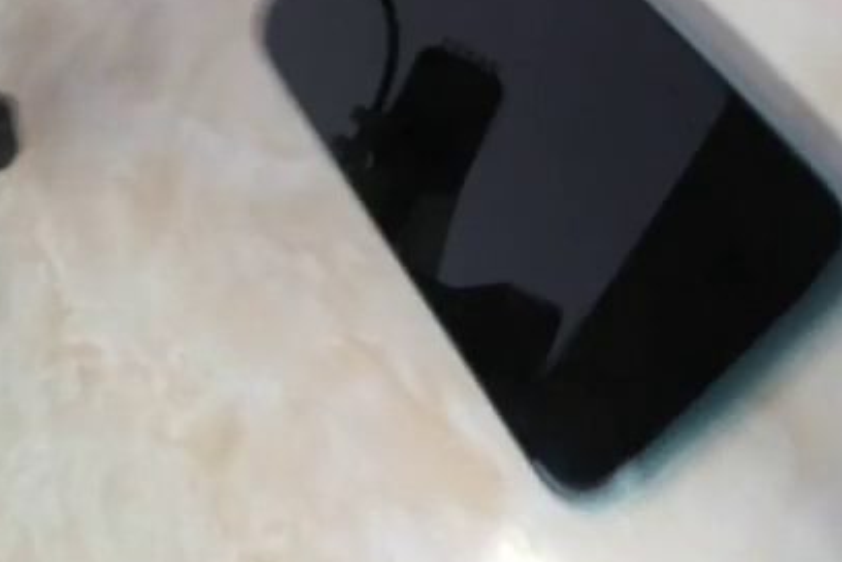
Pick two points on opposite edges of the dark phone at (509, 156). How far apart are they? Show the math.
Actual size ≈ 7.1 cm
Endpoints: (402, 265), (654, 12)
Apparent size = sqrt((654 - 402)^2 + (265 - 12)^2) = 357 px
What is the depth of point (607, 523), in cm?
18.2
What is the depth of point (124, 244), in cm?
28.4
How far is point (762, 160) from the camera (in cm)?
16.8
